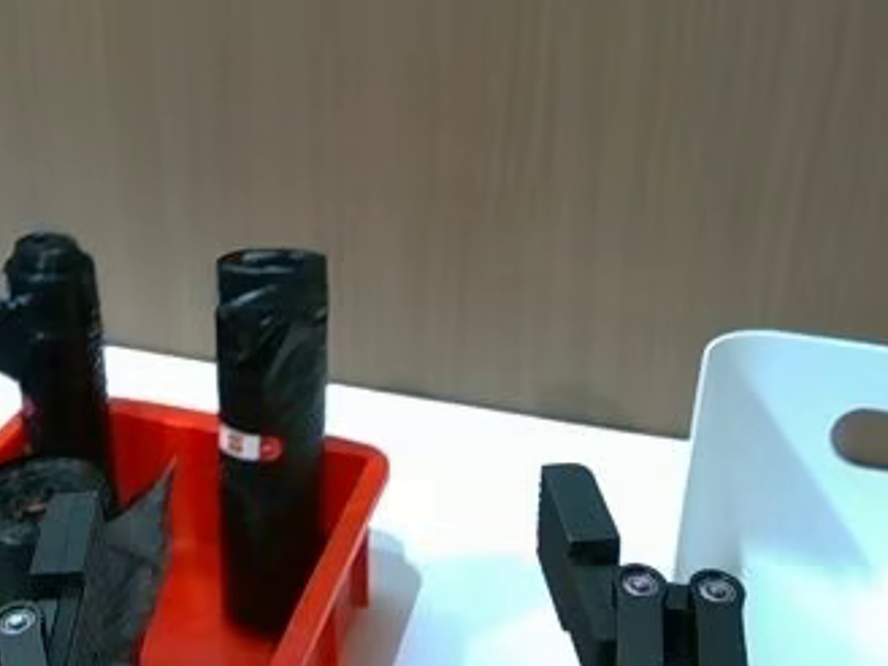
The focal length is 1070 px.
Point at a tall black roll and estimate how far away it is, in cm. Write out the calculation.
Pixel: (269, 312)
Opposite edges: (220, 441), (320, 441)
Size in pixels = 320 - 220 = 100 px
Real size ≈ 4.1 cm
Depth = focal length * real size / size in pixels = 1070 * 4.1 / 100 = 43.9 cm
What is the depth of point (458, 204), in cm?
58.8
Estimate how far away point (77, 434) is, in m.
0.47
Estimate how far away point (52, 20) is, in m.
0.64
